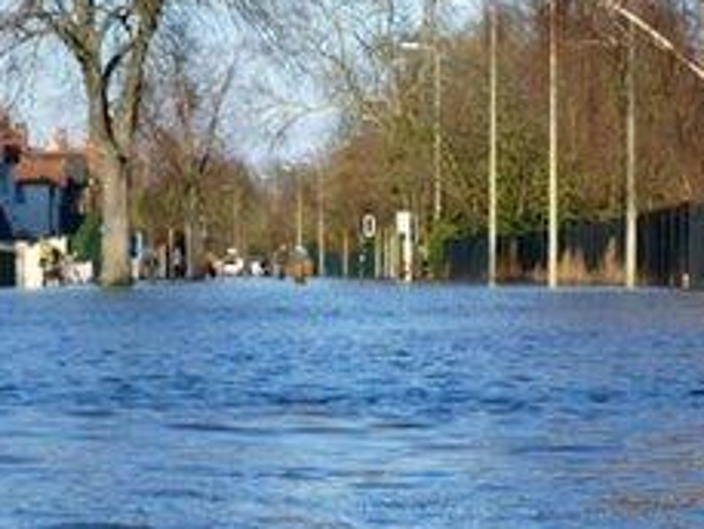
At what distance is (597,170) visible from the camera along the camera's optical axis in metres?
74.6

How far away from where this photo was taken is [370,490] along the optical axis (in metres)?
10.7

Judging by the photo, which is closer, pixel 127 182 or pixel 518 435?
pixel 518 435

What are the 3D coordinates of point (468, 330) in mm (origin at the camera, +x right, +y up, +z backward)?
(1021, -579, -28255)

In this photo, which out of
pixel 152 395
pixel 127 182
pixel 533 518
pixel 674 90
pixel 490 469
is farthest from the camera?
pixel 127 182

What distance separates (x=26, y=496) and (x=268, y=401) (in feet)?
18.8

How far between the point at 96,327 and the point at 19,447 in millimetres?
16508

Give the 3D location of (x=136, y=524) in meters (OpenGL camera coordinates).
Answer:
(-0.63, -0.76, -9.41)

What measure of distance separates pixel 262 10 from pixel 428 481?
5204 cm

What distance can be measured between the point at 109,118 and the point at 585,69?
1171 cm

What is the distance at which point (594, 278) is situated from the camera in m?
73.1

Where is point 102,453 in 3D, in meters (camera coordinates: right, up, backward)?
(-0.94, -0.72, -12.16)

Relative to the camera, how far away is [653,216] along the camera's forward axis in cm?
6511

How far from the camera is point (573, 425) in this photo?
13.9m

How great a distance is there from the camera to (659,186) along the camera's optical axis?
71098mm

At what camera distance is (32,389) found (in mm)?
17089

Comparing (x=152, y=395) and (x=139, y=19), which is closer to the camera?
(x=152, y=395)

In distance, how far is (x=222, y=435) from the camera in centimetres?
1335

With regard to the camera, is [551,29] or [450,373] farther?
[551,29]

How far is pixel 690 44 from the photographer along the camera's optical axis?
175ft

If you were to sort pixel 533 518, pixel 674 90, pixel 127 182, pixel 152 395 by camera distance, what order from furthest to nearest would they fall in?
pixel 127 182 > pixel 674 90 > pixel 152 395 > pixel 533 518

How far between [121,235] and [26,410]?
52119 mm

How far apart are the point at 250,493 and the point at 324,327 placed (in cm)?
1928
